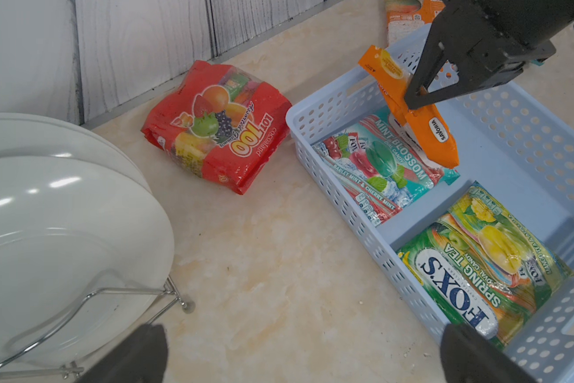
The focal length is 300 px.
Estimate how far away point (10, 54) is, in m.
0.35
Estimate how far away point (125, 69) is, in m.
0.43
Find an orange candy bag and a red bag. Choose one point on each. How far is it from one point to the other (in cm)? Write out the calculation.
Orange candy bag: at (423, 123), depth ≈ 28.8 cm
Red bag: at (218, 124), depth ≈ 37.1 cm
Difference in the image plane ≈ 22.1 cm
Depth difference = 37.1 - 28.8 = 8.3 cm
Distance = √(difference in the image plane² + depth difference²) = √(22.1² + 8.3²) = 23.6 cm
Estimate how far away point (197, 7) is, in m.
0.43
